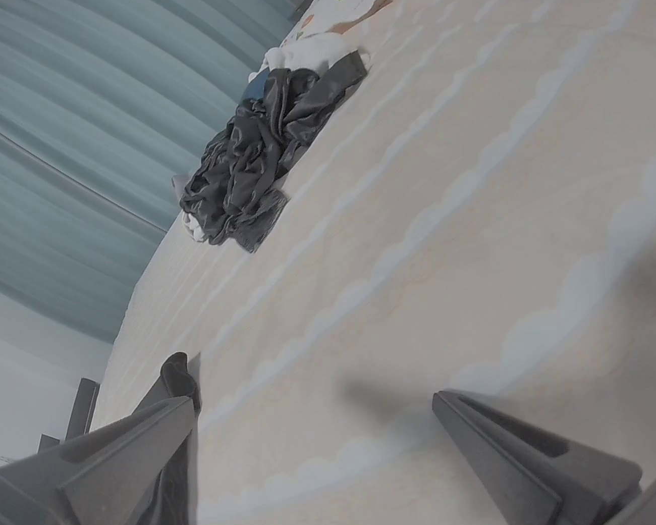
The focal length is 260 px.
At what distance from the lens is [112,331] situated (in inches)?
78.91

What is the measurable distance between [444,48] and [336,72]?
0.444 feet

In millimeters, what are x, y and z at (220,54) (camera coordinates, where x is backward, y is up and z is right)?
(-1117, 1132, -558)

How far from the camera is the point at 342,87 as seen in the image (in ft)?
0.96

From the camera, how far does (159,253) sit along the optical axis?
3.752ft

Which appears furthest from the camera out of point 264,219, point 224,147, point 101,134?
point 101,134

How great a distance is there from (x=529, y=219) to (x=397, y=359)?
8.2 cm

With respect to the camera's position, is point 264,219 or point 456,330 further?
point 264,219

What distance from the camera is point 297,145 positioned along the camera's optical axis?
304 millimetres

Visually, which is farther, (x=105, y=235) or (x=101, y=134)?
(x=105, y=235)

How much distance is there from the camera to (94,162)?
1.19 m

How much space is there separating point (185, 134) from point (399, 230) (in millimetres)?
1631

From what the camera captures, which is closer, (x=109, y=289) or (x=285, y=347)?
(x=285, y=347)

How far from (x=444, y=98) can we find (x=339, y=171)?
0.10 metres

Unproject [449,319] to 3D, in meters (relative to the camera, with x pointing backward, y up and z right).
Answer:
(-0.102, -0.023, 0.051)

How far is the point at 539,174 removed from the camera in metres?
0.10

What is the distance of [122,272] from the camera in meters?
1.70

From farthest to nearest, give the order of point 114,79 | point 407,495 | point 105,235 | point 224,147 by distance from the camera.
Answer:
1. point 105,235
2. point 114,79
3. point 224,147
4. point 407,495

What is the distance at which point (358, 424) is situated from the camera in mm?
106

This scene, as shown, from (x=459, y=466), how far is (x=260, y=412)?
12.5 centimetres

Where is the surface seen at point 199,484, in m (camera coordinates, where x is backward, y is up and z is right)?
(-0.154, -0.179, -0.101)

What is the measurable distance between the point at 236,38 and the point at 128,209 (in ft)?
4.13

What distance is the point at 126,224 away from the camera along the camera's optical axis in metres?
1.50
